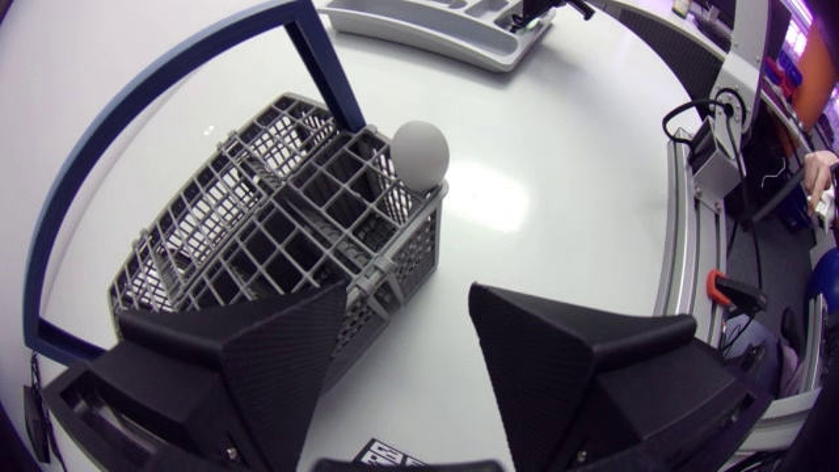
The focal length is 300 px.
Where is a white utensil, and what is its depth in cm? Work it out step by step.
Pixel: (420, 150)
Edge pixels: (391, 156), (448, 156)
Size in pixels = 448 - 391 = 57 px
Real size ≈ 2.6 cm
Distance = focal length * real size / size in pixels = 300 * 2.6 / 57 = 13.7 cm
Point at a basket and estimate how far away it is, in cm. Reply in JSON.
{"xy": [262, 224], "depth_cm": 14.8}
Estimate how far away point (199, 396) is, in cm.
3.0
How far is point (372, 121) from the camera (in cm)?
33.9
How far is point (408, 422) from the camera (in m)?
0.190
